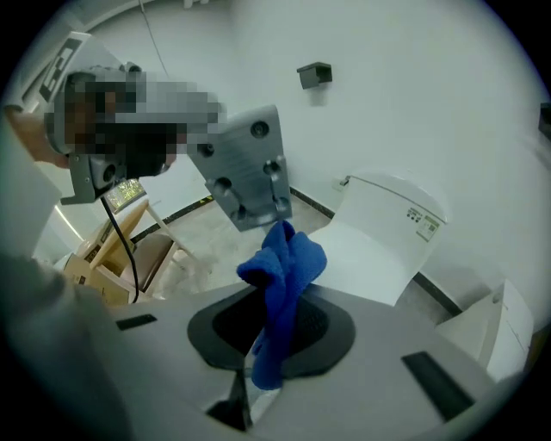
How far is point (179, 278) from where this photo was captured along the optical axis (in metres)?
0.92

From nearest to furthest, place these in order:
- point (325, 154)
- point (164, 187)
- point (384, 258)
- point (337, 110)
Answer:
1. point (384, 258)
2. point (337, 110)
3. point (325, 154)
4. point (164, 187)

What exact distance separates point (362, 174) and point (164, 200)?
1.90 metres

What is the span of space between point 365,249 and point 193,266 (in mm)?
1245

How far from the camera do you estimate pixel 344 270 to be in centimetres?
41.0

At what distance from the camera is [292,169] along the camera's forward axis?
3.962ft

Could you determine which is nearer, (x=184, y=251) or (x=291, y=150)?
(x=184, y=251)

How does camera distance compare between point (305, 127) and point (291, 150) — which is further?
point (291, 150)

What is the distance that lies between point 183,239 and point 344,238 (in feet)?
4.83

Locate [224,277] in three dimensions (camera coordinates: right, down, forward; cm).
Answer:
(-40.4, 43.7, 89.8)

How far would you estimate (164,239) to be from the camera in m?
0.61

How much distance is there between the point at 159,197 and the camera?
1.24 metres

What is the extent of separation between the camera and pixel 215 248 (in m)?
1.10

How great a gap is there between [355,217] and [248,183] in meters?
0.51

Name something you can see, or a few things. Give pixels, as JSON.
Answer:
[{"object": "blue cloth", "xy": [287, 263]}]

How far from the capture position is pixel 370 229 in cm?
44.7

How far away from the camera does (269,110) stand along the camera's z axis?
0.07 meters

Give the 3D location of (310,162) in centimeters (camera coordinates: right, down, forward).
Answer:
(26.0, -46.0, 97.3)
